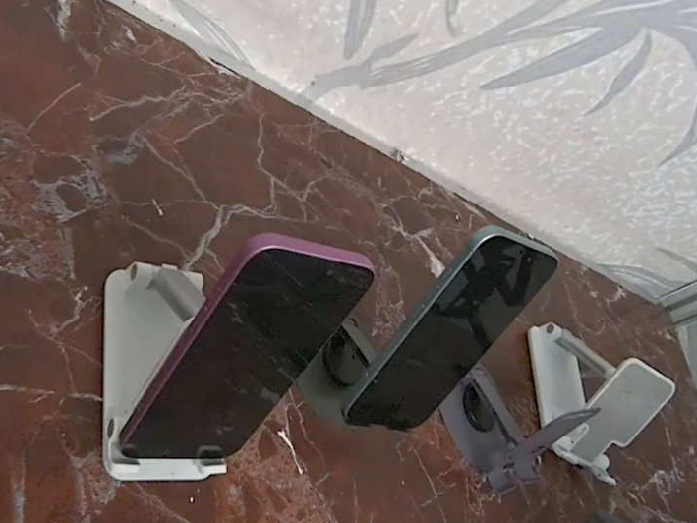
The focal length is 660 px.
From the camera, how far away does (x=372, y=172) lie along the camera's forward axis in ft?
2.003

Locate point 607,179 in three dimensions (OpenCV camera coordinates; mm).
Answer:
(277, -88, 754)

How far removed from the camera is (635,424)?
607 millimetres

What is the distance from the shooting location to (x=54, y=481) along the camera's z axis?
32.4 cm

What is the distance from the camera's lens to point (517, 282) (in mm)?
402

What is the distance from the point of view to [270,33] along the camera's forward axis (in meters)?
0.564

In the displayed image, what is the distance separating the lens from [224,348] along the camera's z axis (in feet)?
0.989

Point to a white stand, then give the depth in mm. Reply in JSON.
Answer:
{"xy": [129, 357], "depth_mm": 368}

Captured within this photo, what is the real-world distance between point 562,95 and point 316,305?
0.445 metres

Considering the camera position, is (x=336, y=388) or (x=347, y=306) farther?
(x=336, y=388)

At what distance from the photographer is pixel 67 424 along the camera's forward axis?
1.108 ft

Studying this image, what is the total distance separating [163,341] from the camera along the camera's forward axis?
1.262 feet

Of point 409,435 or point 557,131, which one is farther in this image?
point 557,131

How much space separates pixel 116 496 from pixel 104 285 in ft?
0.357

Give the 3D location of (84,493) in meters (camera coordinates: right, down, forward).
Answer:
(-0.133, 0.107, 0.331)

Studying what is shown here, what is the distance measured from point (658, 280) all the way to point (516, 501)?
1.585 ft

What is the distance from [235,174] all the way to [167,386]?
21.9 centimetres

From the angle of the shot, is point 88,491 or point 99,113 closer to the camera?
point 88,491
